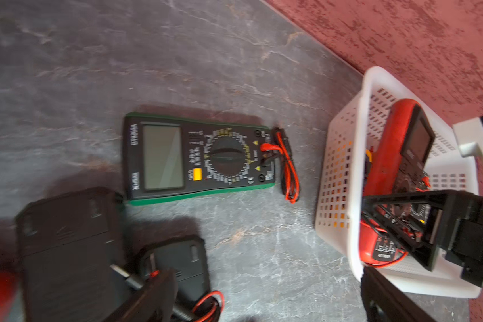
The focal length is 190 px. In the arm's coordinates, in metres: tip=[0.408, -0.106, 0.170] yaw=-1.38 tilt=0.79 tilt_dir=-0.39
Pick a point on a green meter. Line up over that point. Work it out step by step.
Green meter: pixel (197, 156)
Spot straight below the gripper: (204, 234)
Error right in the image ≈ -0.017 m
Error up in the image ≈ 0.083 m
Image right, in the arm's axes = (cos(yaw), sin(yaw)) = (cos(-1.38), sin(-1.38)) = (0.190, -0.982)
Image up, in the arm's axes = (-sin(yaw), cos(yaw)) = (0.982, 0.190)
Move = error right × image right + error up × image up = -0.017 × (0.190, -0.982) + 0.083 × (0.982, 0.190) = (0.078, 0.032) m
New position = tip + move = (0.408, -0.106) + (0.078, 0.032) = (0.486, -0.074) m
Distance to move = √(0.078² + 0.032²) = 0.084 m
Lined up to begin with (within 0.02 m)? 0.084 ≥ 0.02, so no
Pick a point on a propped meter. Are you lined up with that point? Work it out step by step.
Propped meter: pixel (391, 153)
Spot straight below the gripper: (204, 234)
Error right in the image ≈ 0.182 m
Error up in the image ≈ 0.086 m
Image right, in the arm's axes = (cos(yaw), sin(yaw)) = (cos(-1.38), sin(-1.38)) = (0.190, -0.982)
Image up, in the arm's axes = (-sin(yaw), cos(yaw)) = (0.982, 0.190)
Move = error right × image right + error up × image up = 0.182 × (0.190, -0.982) + 0.086 × (0.982, 0.190) = (0.119, -0.162) m
New position = tip + move = (0.408, -0.106) + (0.119, -0.162) = (0.527, -0.268) m
Distance to move = √(0.119² + (-0.162)²) = 0.201 m
Lined up (within 0.02 m)? 0.201 ≥ 0.02, so no
